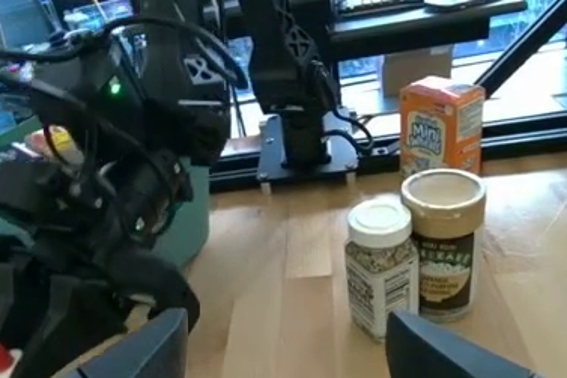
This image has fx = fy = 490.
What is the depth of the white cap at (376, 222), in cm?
34.0
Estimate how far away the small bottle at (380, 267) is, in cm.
35.5
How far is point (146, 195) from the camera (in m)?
0.353
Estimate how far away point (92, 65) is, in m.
0.307
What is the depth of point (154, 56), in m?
0.370
